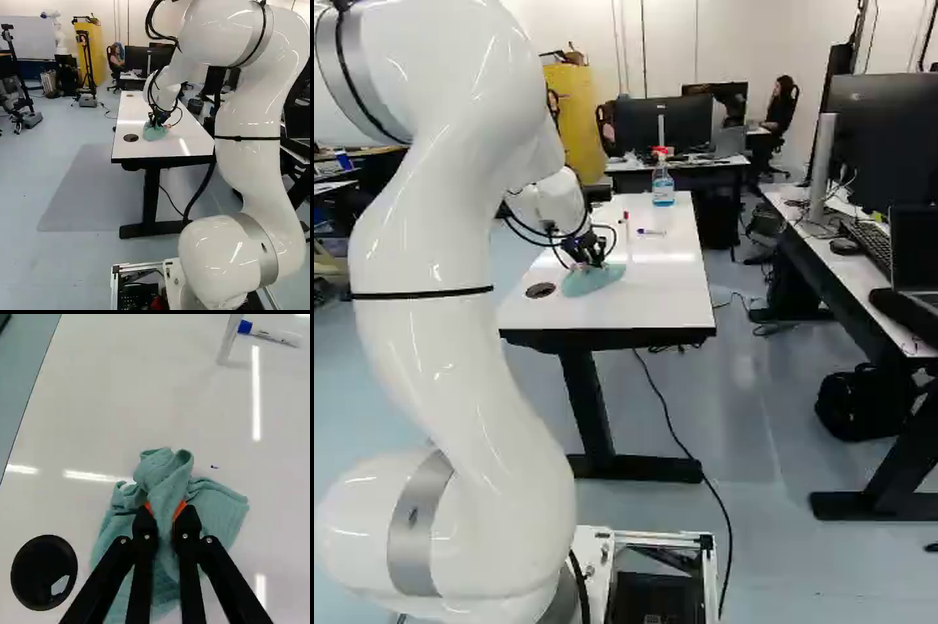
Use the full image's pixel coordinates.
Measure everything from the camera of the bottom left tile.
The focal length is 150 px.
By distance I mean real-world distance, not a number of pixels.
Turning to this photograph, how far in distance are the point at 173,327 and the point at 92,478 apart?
0.324 m

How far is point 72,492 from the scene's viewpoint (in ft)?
0.743

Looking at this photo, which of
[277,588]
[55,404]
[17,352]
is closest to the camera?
[277,588]

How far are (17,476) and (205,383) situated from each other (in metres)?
0.331

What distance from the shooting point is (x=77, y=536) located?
8.23 inches

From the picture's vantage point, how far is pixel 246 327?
10.94 inches

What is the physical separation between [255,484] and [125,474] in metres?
0.188

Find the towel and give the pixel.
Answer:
[218, 508]

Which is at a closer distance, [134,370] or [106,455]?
[106,455]

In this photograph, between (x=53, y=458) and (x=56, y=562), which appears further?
(x=53, y=458)

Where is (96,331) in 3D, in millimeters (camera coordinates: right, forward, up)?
(-113, 312, 267)

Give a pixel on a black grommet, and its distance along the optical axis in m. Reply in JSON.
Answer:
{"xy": [44, 573], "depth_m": 0.198}

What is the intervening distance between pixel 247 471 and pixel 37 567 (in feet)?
1.020

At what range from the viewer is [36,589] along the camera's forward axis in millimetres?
193

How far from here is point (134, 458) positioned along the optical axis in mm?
234

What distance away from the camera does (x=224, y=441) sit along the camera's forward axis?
0.231 meters

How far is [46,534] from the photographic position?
0.213 meters

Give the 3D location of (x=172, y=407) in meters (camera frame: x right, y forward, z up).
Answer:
(0.029, 0.253, 0.099)

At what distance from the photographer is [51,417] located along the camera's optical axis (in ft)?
0.866
